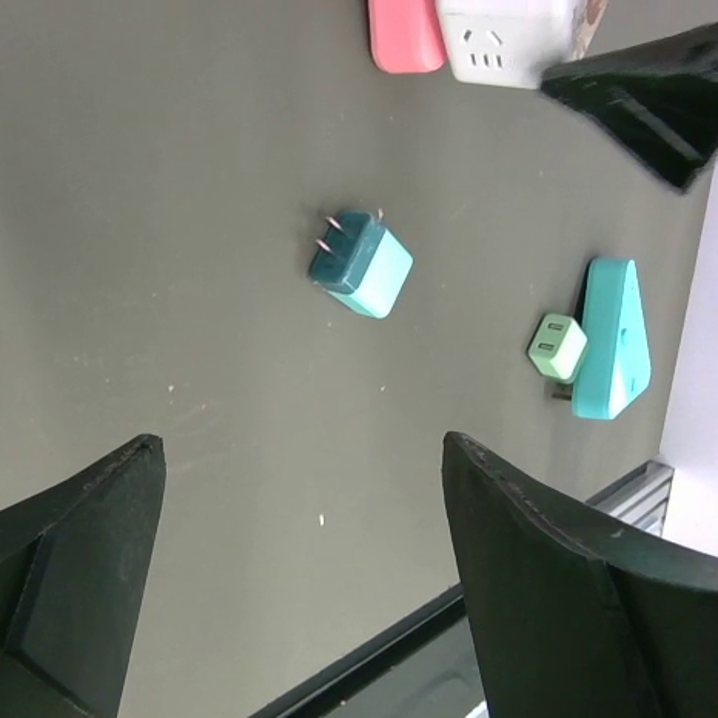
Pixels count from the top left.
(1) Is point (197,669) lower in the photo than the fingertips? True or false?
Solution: true
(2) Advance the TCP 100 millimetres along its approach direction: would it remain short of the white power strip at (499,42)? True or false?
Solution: true
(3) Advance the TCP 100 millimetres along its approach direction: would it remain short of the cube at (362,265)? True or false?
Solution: true
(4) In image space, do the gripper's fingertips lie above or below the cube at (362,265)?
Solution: below
